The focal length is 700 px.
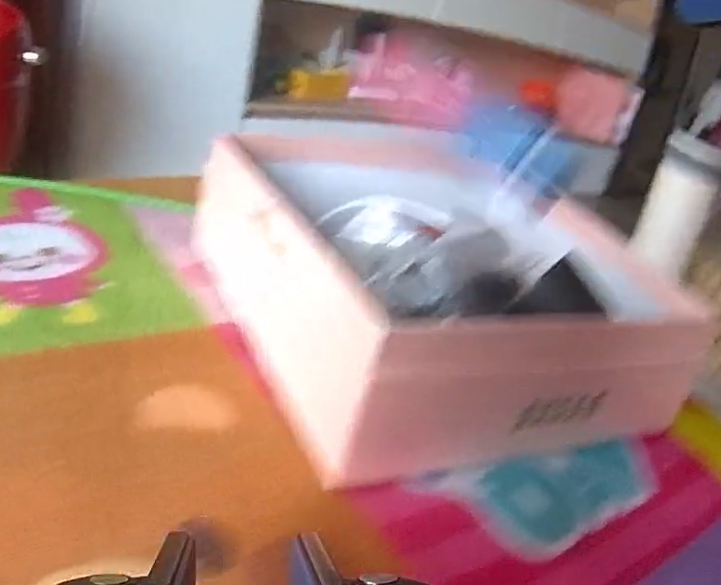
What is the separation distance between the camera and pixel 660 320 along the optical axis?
286 mm

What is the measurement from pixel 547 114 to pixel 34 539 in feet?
9.178

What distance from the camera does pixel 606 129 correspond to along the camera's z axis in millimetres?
2710

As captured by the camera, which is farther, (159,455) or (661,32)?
(661,32)

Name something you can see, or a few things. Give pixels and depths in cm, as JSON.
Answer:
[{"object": "white bottle", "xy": [676, 195], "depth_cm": 63.4}, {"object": "open pink box", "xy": [452, 362], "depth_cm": 23.7}, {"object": "colourful mat", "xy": [14, 437], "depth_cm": 22.6}]

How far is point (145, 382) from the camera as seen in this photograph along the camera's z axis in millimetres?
273

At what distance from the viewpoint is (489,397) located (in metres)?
0.254

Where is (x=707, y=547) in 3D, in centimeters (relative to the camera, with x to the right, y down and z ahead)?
(15.9, 10.5, 26.8)

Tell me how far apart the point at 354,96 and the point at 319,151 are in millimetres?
1831

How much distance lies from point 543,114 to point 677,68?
0.800 metres

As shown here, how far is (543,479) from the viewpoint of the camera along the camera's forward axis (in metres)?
0.282

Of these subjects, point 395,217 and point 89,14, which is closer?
point 395,217

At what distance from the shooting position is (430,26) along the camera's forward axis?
91.41 inches

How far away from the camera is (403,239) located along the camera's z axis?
0.377m

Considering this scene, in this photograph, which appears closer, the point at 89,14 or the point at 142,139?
the point at 89,14

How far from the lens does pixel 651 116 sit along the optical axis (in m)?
2.880

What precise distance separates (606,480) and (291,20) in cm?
199.0

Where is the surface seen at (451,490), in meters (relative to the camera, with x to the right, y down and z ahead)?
(0.037, 0.075, 0.263)
